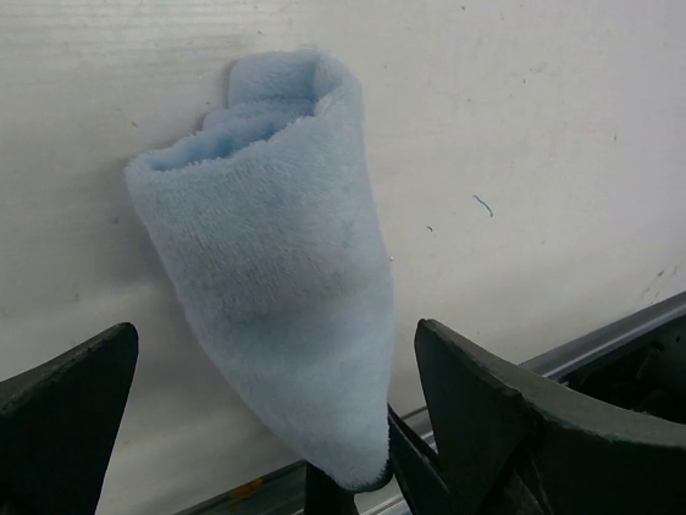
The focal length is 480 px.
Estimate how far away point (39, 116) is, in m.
0.175
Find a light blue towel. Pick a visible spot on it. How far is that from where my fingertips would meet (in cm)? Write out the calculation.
Where the fingertips would meet: at (277, 326), depth ≈ 14.8 cm
Light blue towel: at (255, 208), depth ≈ 14.5 cm
Ahead = object depth - fingertip depth = 14.5 - 14.8 = -0.3 cm
Right of the fingertips ≈ -0.6 cm
Down from the fingertips ≈ -3.7 cm
Distance = √(ahead² + right² + down²) = √((-0.3)² + (-0.6)² + (-3.7)²) = 3.8 cm
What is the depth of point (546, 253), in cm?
34.2
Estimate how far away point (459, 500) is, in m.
0.111
